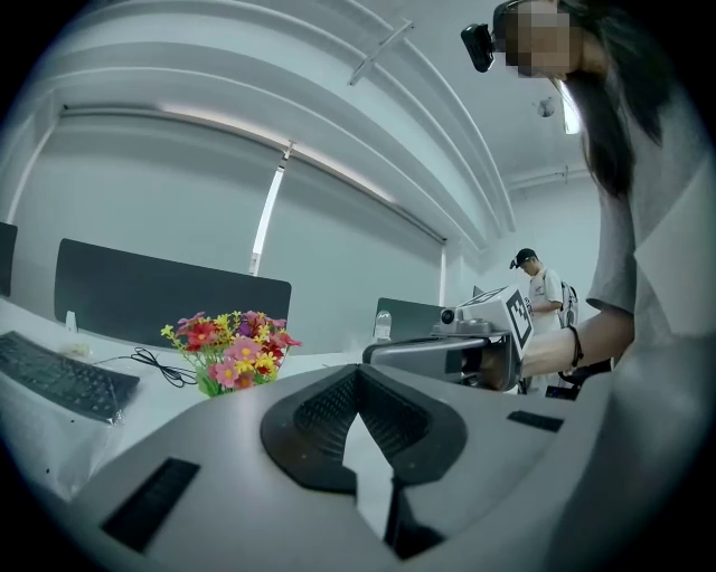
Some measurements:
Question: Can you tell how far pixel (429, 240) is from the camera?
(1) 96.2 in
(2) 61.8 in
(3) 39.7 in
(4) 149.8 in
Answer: (2) 61.8 in

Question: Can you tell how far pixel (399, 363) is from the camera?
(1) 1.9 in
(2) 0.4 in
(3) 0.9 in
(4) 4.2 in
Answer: (4) 4.2 in

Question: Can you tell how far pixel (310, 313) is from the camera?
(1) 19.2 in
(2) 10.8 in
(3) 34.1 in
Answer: (3) 34.1 in

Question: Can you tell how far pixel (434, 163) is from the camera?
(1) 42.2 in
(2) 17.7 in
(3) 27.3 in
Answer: (1) 42.2 in

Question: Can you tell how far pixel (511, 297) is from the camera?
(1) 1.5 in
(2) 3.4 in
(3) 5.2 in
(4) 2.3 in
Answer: (3) 5.2 in

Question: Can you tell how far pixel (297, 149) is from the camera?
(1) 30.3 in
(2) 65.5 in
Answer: (1) 30.3 in

